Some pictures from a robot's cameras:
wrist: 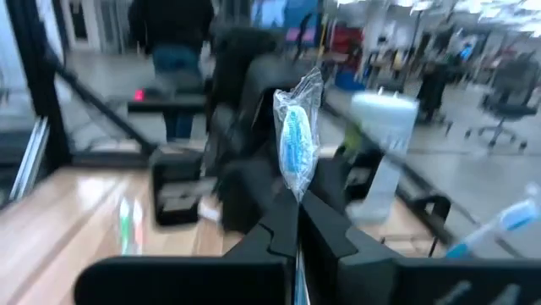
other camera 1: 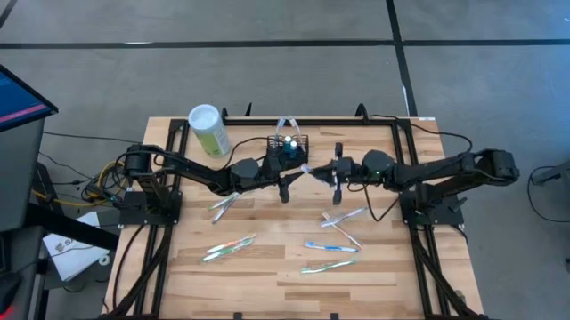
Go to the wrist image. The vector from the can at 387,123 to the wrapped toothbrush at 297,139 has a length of 35.3 centimetres.
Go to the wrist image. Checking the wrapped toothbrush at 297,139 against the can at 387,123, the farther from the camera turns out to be the can.
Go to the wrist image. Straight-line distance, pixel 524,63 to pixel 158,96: 445.4 centimetres.
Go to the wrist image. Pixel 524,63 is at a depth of 342.0 centimetres.
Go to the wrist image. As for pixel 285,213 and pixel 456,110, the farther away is pixel 456,110.
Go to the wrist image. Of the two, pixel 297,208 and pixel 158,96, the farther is pixel 158,96.
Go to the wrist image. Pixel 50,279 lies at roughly 33.4 centimetres from the camera.
